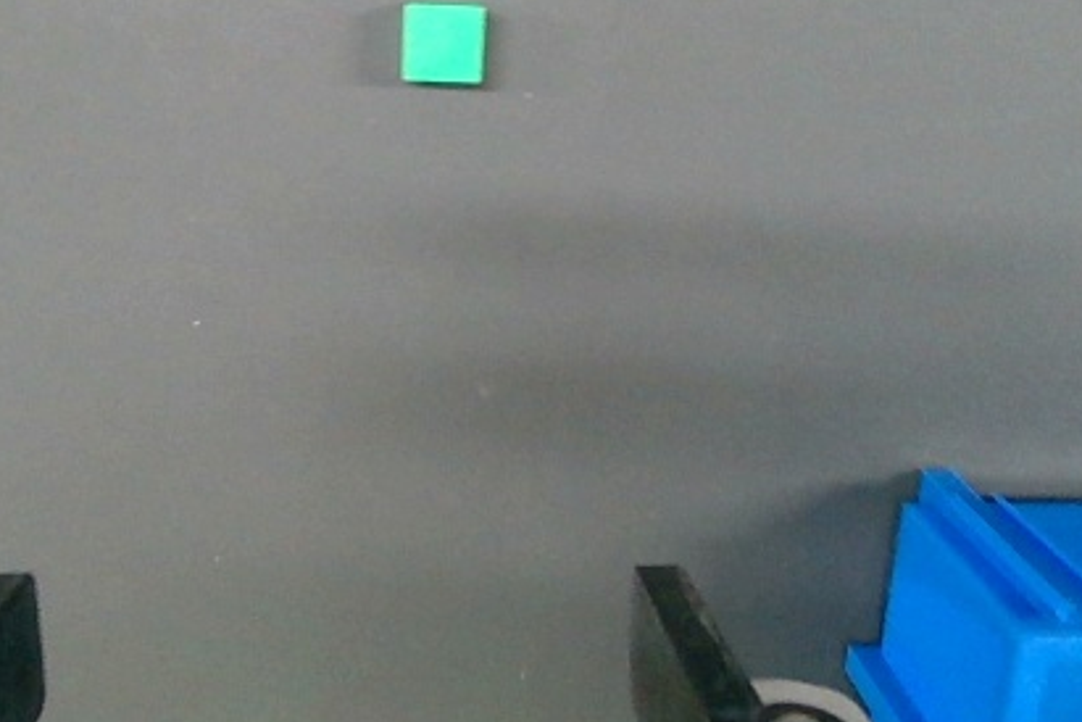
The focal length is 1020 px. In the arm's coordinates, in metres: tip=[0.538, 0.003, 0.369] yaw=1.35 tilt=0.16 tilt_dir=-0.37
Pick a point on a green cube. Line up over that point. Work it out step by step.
Green cube: at (443, 35)
Where the gripper would land: (399, 195)
Offset right in the image ~ 0.023 m
Offset up in the image ~ 0.080 m
Image right, in the arm's axes = (cos(yaw), sin(yaw)) = (cos(1.35), sin(1.35)) = (0.219, 0.976)
Image up, in the arm's axes = (-sin(yaw), cos(yaw)) = (-0.976, 0.219)
Move = offset right * image right + offset up * image up = 0.023 * (0.219, 0.976) + 0.080 * (-0.976, 0.219) = (-0.073, 0.040) m
Target = tip + move = (0.538, 0.003) + (-0.073, 0.040) = (0.465, 0.043) m
Distance to move = sqrt((-0.073)**2 + 0.040**2) = 0.083 m
Lined up already (within 0.02 m)? 0.083 >= 0.02, so no
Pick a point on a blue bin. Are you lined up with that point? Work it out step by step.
Blue bin: at (1070, 623)
Where the gripper would land: (399, 195)
Offset right in the image ~ 0.278 m
Offset up in the image ~ -0.158 m
Image right, in the arm's axes = (cos(yaw), sin(yaw)) = (cos(1.35), sin(1.35)) = (0.219, 0.976)
Image up, in the arm's axes = (-sin(yaw), cos(yaw)) = (-0.976, 0.219)
Move = offset right * image right + offset up * image up = 0.278 * (0.219, 0.976) + (-0.158) * (-0.976, 0.219) = (0.215, 0.237) m
Target = tip + move = (0.538, 0.003) + (0.215, 0.237) = (0.753, 0.240) m
Distance to move = sqrt(0.215**2 + 0.237**2) = 0.320 m
Lined up (within 0.02 m)? 0.320 >= 0.02, so no
